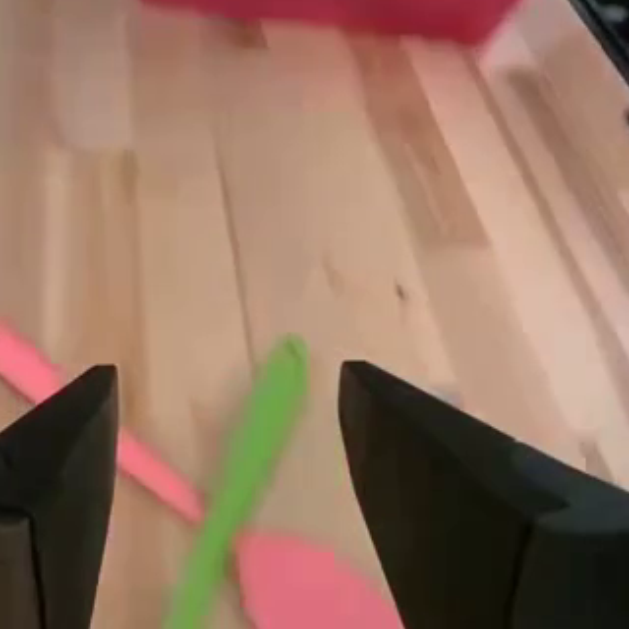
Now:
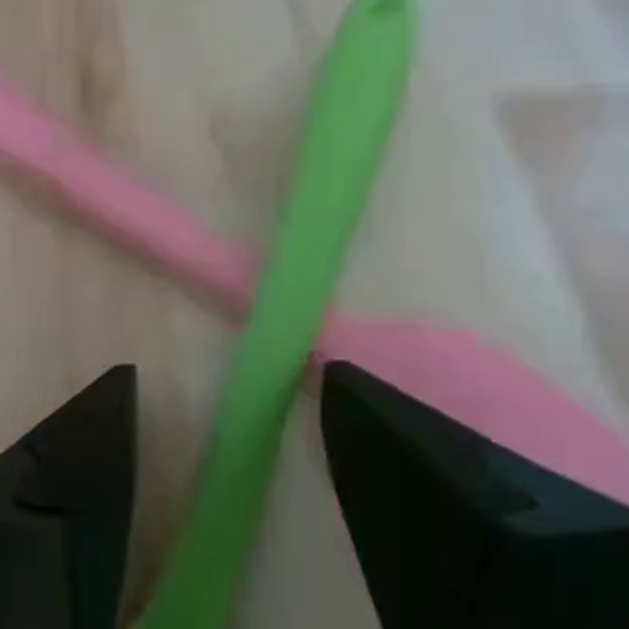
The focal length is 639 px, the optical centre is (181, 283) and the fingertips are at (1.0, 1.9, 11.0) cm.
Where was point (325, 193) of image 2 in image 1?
[245, 464]
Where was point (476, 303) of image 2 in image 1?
[337, 532]
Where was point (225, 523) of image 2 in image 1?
out of view
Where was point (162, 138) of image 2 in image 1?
[163, 416]
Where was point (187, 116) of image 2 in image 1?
[177, 399]
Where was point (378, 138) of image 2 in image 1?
[279, 432]
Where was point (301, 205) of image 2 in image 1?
[232, 469]
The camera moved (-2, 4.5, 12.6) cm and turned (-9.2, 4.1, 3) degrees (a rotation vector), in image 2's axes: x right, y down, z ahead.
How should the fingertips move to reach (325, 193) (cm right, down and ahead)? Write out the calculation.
Same point in image 1: (245, 464)
Lens distortion: small
With the camera's turn undone = (245, 464) rotated by (9.2, -4.1, -3) degrees = (204, 354)
Parallax in y = 354 - 193 = 161 px
Pixels from centre = 354 - 283 = 71 px
Depth = (focal length × move down - pixels from centre × move ahead) / parallax = (639 × 4.5 - 71 × 12.6) / 161 = (2875.5 - 894.6) / 161 = 1980.9 / 161 = 12.3 cm
Right of the camera = (x - centre x) × depth / focal length = (325 - 181) × 12.3 / 639 = 2.8 cm
Down from the camera = (y - centre y) × depth / focal length = (193 - 283) × 12.3 / 639 = -1.7 cm
From the fingertips = (right, down, depth) - fingertips = (2.8, -1.7, 12.3) - (1.0, 1.9, 11.0) = (1.8, -3.6, 1.3) cm
Between the fingers? no
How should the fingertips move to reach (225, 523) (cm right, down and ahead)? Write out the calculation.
Same point in image 1: out of view, so can't triangulate
Depth by eye ≈ 10.1 cm
Right of the camera = (x - centre x) × depth / focal length = (225 - 181) × 10.1 / 639 = 0.7 cm
Down from the camera = (y - centre y) × depth / focal length = (523 - 283) × 10.1 / 639 = 3.8 cm
From the fingertips = (right, down, depth) - fingertips = (0.7, 3.8, 10.1) - (1.0, 1.9, 11.0) = (-0.3, 1.9, -0.9) cm
Between the fingers? maybe
